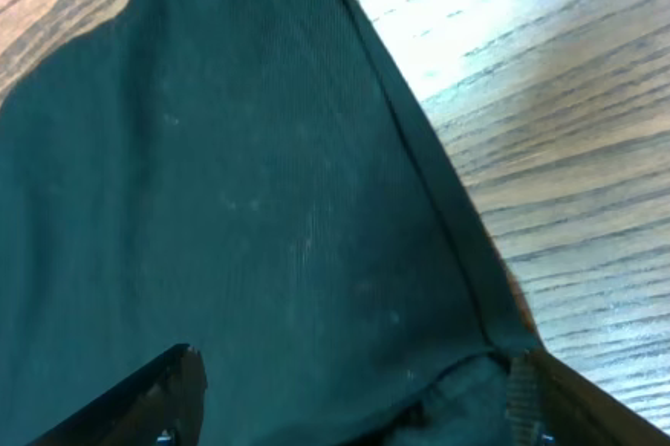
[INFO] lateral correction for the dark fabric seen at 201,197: left
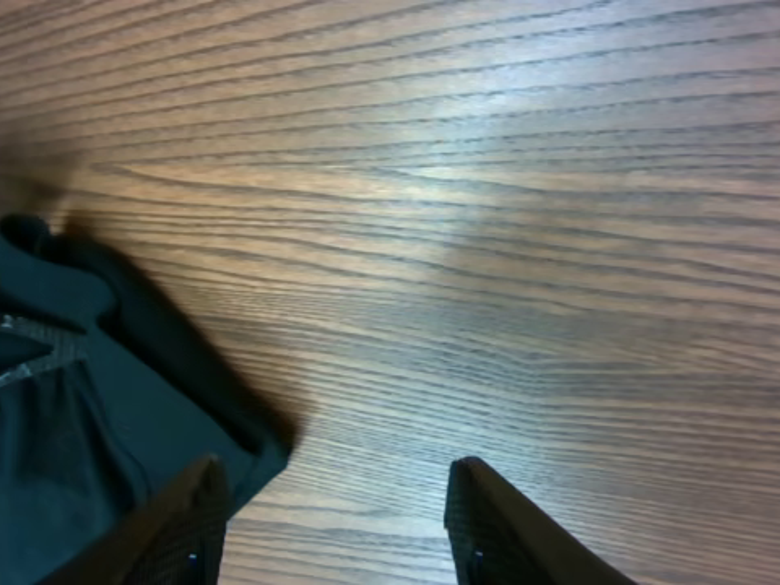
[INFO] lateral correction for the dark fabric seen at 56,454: left
